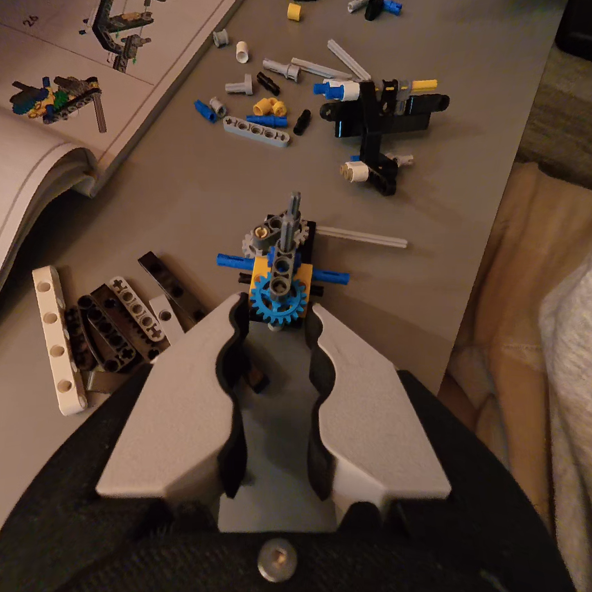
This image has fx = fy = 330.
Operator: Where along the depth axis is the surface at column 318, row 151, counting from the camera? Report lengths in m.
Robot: The surface at column 318, row 151 sits about 0.204 m away.
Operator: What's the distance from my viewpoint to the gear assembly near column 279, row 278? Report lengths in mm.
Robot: I'd estimate 120 mm.
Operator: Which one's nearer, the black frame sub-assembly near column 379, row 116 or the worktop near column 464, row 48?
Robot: the black frame sub-assembly
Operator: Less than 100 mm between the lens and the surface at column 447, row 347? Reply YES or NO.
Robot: NO
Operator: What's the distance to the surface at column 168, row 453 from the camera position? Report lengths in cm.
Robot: 6.6 cm, roughly.
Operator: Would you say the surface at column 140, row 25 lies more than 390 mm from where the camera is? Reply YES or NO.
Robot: NO
